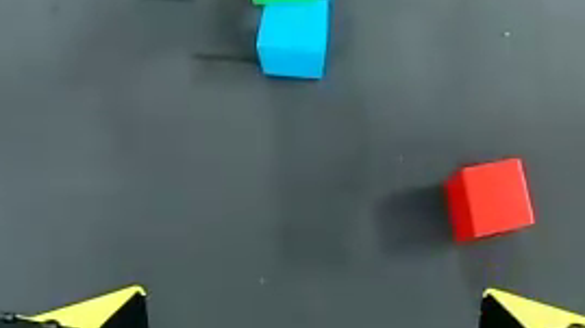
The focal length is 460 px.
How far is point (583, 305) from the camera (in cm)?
19.4
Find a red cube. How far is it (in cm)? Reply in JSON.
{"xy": [488, 196], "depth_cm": 18.6}
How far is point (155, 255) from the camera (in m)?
0.208
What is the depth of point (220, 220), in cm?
21.3
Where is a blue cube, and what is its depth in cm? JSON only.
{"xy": [294, 33], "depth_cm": 20.8}
